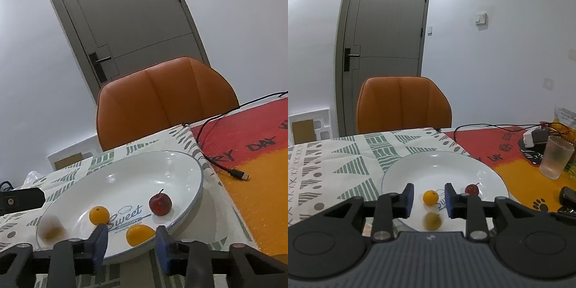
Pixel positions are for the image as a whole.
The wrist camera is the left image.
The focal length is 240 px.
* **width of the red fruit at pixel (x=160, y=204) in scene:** 2.5 cm
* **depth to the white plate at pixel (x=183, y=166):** 28.5 cm
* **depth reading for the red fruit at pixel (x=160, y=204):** 25.5 cm
